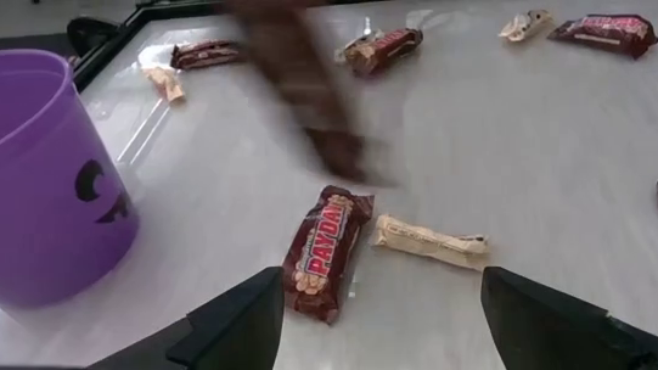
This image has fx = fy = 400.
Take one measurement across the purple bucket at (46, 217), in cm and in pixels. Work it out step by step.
Physical size ≈ 15.9 cm
Opposite edges: (47, 52), (47, 302)
Size in the image = 302 - 52 = 250 px
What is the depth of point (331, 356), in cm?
21.8
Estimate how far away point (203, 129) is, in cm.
37.9
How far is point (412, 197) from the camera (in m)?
0.290
